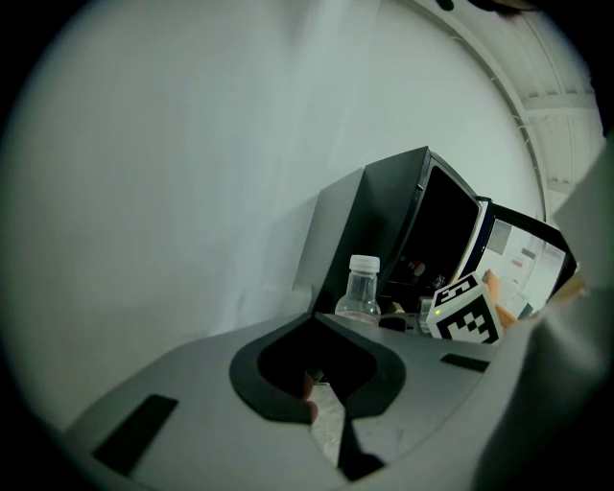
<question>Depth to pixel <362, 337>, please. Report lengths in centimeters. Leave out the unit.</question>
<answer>6.7</answer>
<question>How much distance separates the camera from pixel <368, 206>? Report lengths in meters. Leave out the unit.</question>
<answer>0.497</answer>
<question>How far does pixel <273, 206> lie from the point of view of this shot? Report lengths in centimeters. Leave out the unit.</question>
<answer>52.9</answer>
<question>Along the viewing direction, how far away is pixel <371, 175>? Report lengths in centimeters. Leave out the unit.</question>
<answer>51.5</answer>
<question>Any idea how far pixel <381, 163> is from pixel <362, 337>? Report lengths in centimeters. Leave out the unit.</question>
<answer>56.8</answer>
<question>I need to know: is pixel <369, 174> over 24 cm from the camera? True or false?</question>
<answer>true</answer>
